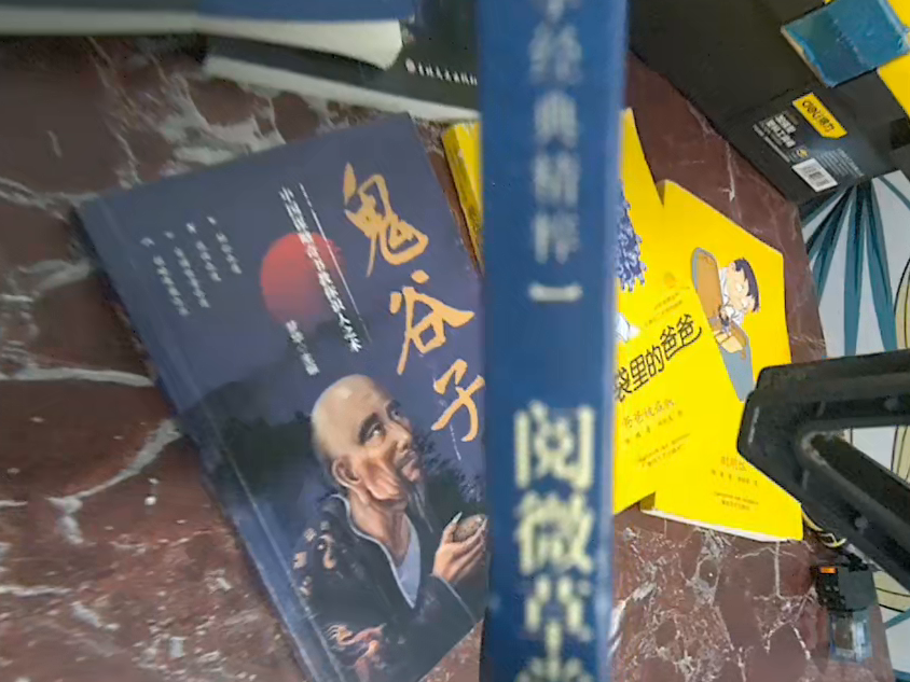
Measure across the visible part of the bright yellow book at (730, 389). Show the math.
True span: about 21.2 cm
Edges: (723, 530), (739, 227)
Span in the image = sqrt((739 - 723)^2 + (530 - 227)^2) = 303 px
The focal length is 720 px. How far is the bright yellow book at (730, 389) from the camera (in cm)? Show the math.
Depth = focal length * true span / span in the image = 720 * 21.2 / 303 = 50.4 cm
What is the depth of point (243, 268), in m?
0.279
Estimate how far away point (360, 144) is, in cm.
32.2
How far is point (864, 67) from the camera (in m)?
0.478
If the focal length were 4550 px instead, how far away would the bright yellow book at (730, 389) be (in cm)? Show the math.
Depth = focal length * true span / span in the image = 4550 * 21.2 / 303 = 318.3 cm
